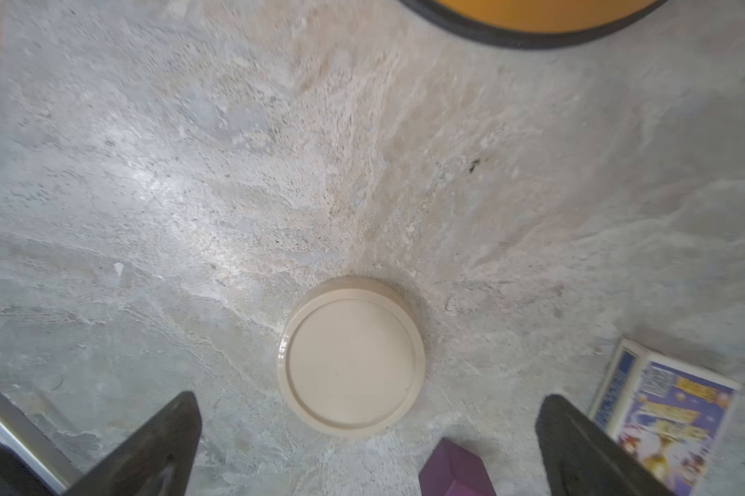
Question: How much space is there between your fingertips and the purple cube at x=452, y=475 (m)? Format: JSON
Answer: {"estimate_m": 0.131}

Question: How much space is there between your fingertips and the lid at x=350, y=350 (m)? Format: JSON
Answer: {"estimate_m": 0.098}

